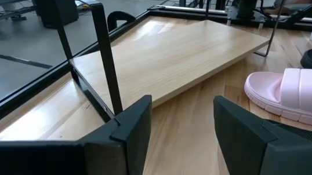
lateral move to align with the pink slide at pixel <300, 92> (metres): 0.18 to the right
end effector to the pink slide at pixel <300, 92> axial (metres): 0.15
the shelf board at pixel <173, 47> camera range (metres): 0.41
